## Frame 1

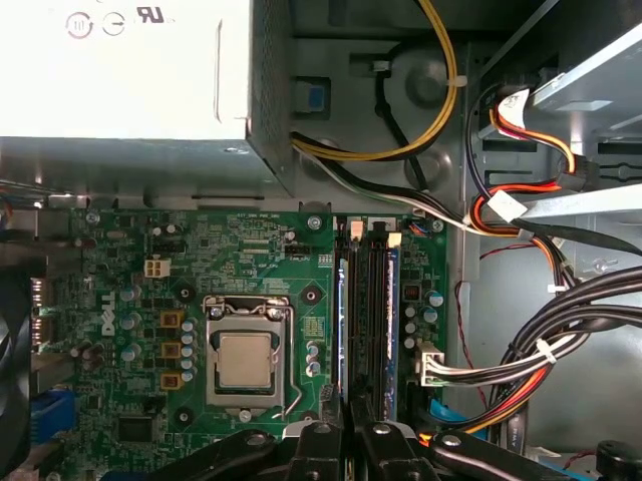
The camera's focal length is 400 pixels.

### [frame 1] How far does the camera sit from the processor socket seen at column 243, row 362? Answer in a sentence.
It's roughly 23.1 cm from the lens.

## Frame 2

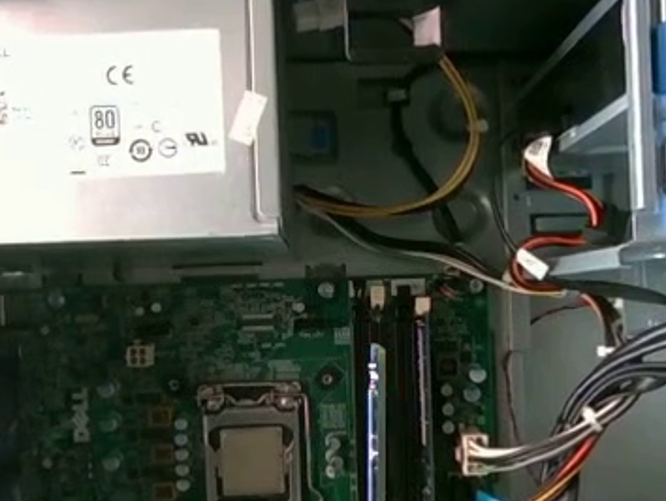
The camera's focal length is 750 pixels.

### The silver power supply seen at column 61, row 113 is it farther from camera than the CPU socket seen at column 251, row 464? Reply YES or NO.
NO

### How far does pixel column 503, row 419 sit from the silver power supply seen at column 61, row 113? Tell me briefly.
Just about 25.4 cm.

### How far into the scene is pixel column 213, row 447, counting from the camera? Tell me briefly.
Maybe 35.3 cm.

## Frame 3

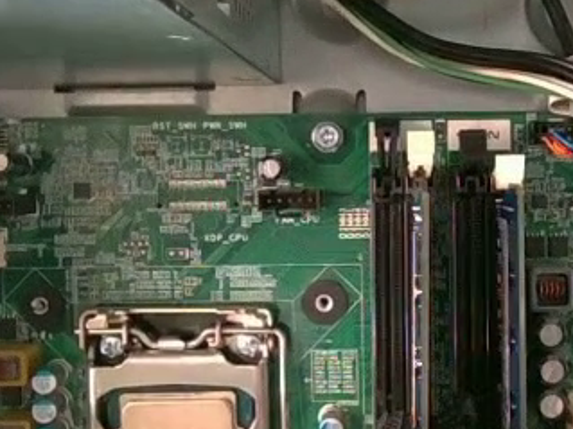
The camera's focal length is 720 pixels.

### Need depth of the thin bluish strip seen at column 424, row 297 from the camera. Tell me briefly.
15.3 cm or so.

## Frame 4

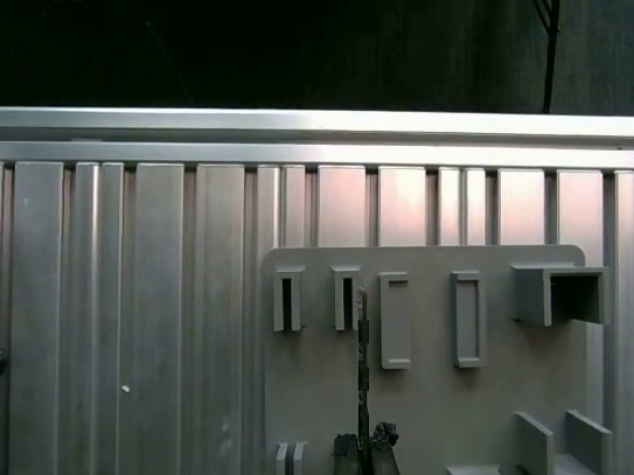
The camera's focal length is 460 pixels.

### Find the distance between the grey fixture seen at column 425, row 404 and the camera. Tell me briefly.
Estimated at 28.7 cm.

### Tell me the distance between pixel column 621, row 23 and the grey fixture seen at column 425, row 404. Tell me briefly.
Best guess: 128.8 cm.

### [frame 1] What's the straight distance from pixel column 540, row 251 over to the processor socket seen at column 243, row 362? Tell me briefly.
Roughly 19.6 cm in a straight line.

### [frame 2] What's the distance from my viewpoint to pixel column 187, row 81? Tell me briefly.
Maybe 22.7 cm.

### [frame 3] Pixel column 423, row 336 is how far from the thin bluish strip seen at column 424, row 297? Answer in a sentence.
I'd say 0.9 cm.

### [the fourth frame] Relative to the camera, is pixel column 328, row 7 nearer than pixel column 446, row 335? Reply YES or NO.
NO

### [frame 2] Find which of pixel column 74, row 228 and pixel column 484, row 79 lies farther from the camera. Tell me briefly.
pixel column 484, row 79

